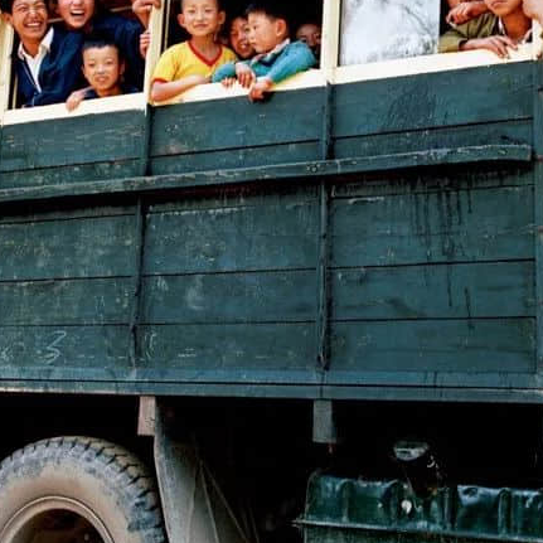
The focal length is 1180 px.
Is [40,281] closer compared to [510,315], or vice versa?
[510,315]

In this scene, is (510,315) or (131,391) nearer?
(510,315)

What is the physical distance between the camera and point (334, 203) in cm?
449

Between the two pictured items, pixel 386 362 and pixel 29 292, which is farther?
pixel 29 292

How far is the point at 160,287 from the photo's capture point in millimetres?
4900

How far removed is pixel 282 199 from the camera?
4.62m

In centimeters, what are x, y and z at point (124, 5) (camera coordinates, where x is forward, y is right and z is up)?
(612, -78, 140)

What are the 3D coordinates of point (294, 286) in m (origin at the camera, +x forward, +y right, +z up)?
(4.55, 0.09, -0.06)

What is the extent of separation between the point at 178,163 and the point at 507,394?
1.74m

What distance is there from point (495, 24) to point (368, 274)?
1.09 metres

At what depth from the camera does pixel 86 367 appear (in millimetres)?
5059

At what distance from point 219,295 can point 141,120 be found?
895 mm

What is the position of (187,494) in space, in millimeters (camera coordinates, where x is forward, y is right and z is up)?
(4923, -344, -903)

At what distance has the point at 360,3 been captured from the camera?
4.62 metres

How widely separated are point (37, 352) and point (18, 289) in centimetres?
31

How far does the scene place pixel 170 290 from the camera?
4869 mm

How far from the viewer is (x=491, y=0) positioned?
4.36 m

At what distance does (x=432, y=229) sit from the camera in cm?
426

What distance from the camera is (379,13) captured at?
15.0 feet

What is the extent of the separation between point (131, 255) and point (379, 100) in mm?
1277

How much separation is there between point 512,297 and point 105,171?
1.97 meters
